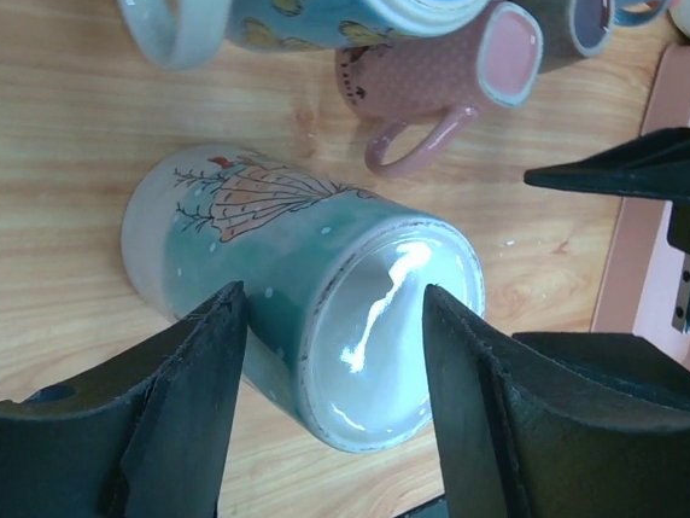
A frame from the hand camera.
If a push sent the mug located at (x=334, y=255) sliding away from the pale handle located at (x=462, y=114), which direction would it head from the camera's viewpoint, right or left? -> left
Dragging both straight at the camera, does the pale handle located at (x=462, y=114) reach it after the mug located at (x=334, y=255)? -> yes
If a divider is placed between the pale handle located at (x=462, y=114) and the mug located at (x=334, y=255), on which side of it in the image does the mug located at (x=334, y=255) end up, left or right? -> left
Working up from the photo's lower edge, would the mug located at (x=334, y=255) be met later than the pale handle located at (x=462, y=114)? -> no
